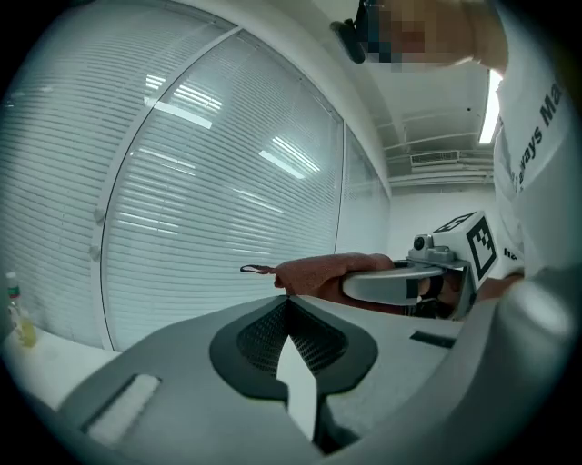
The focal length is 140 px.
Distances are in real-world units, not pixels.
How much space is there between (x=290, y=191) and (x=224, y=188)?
12.01 inches

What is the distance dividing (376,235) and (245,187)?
178.3 cm

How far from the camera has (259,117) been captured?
0.497 metres

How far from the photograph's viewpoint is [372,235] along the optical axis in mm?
1510

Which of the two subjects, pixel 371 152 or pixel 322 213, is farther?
pixel 371 152

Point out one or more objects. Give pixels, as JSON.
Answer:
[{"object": "long ceiling lamp", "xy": [493, 105]}]

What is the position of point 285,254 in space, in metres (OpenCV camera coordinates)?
(-0.026, 0.110, 0.629)

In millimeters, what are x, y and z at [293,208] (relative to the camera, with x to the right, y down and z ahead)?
(8, -109, 647)

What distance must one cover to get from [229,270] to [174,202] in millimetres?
287

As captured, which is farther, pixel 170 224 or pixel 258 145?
pixel 258 145

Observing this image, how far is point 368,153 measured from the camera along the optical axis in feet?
4.712

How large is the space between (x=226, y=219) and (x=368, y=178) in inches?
62.72

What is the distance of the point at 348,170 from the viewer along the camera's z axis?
3.398ft

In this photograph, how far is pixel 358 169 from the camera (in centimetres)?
119.7

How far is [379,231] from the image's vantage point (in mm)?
1798

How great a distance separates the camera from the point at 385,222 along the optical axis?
6.866 feet

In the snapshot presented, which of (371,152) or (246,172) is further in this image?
(371,152)

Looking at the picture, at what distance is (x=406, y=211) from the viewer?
7.889 feet
